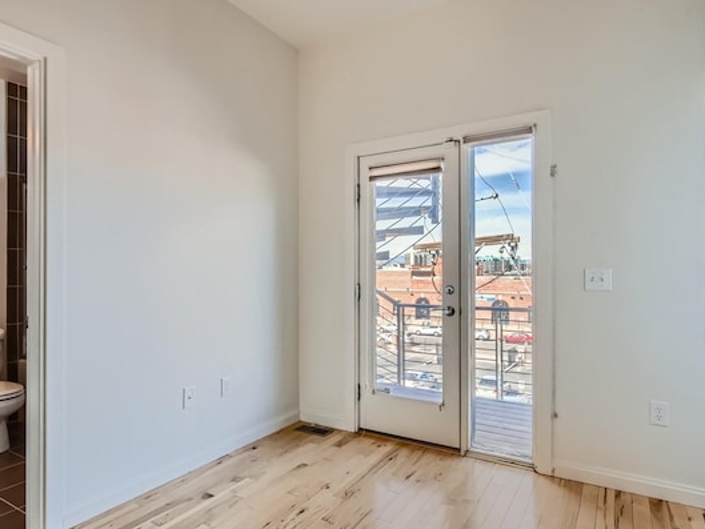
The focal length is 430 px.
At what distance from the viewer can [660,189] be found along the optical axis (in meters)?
2.33

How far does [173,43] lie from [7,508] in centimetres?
270

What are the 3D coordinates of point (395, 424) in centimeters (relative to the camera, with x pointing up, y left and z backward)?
(-116, -31, -314)

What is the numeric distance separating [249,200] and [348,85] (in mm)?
1171

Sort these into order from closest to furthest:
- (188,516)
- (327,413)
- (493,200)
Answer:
(188,516) → (493,200) → (327,413)

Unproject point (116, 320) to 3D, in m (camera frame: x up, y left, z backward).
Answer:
(-0.29, 1.24, -2.26)

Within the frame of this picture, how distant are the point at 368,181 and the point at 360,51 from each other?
3.23ft

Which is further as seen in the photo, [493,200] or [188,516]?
[493,200]

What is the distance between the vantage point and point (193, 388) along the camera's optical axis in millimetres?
2680

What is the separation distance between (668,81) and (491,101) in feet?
2.99

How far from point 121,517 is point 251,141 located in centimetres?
240

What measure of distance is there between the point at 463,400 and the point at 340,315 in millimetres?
1080

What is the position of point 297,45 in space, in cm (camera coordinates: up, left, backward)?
(177, 45, -350)

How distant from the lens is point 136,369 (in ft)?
7.72

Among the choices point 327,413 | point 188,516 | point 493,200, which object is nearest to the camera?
point 188,516

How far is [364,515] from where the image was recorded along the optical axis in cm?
217

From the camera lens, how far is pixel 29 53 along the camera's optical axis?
1923 mm

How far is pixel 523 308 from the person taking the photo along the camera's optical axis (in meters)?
3.10

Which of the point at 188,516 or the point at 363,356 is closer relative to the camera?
the point at 188,516

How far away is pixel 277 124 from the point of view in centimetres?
336

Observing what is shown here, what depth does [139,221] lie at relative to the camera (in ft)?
7.79

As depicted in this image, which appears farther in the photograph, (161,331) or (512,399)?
(512,399)

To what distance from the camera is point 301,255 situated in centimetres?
355
